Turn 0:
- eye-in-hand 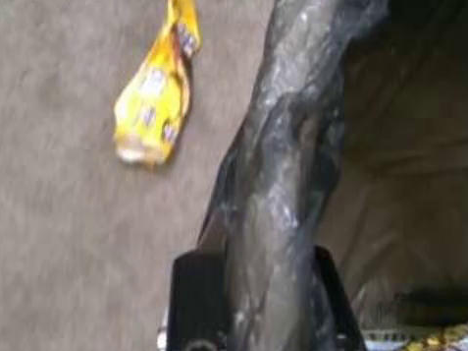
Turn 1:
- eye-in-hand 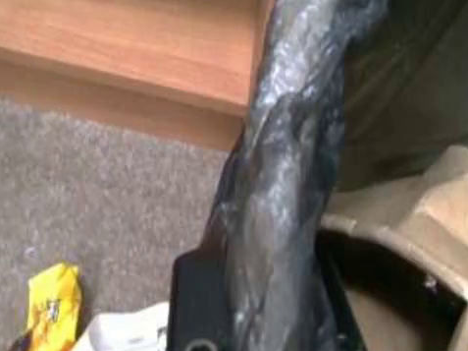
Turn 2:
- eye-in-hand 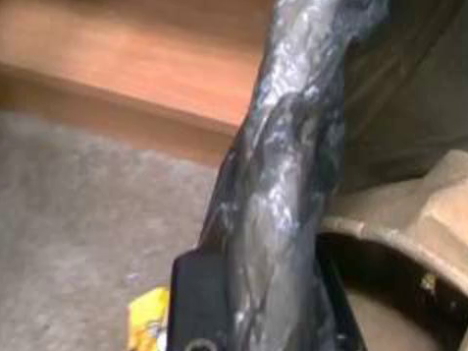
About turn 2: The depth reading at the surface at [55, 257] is 0.438 m.
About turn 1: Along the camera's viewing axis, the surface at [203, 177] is 0.449 m out.
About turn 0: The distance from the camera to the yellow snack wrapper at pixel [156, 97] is 0.562 m.
